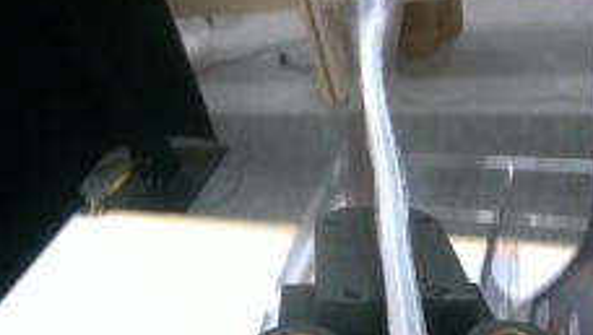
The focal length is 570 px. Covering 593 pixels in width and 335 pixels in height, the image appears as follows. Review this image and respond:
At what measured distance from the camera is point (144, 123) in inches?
64.54

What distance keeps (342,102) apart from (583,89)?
71.5 cm

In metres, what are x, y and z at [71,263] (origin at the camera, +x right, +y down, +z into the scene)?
(-0.207, 0.090, 0.525)

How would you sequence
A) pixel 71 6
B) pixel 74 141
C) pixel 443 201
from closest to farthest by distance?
pixel 443 201 < pixel 71 6 < pixel 74 141

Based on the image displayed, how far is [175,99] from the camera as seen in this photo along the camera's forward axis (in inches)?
65.82

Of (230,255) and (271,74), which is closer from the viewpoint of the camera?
(230,255)

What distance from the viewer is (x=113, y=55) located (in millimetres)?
1521

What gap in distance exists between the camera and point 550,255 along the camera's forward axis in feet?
1.238

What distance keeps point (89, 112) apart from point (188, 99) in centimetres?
28.5

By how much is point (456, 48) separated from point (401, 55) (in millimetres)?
186

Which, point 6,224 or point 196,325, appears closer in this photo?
point 196,325

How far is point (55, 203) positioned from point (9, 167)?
0.181 meters

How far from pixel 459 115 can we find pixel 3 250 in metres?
1.270

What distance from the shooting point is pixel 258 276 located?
44.8 cm

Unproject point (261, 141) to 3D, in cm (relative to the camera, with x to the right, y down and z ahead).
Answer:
(-10.7, -7.9, 179.8)

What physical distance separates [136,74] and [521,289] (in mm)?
1387

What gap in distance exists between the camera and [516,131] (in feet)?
5.008

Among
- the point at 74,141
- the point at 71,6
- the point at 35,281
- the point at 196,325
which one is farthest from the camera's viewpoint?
the point at 74,141

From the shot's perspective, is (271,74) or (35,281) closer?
(35,281)

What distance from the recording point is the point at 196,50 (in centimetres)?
247.2

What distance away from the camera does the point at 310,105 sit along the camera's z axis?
1885mm

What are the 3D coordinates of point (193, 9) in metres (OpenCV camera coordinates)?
(-0.318, -0.493, 1.828)

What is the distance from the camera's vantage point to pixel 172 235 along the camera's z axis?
1.700 ft
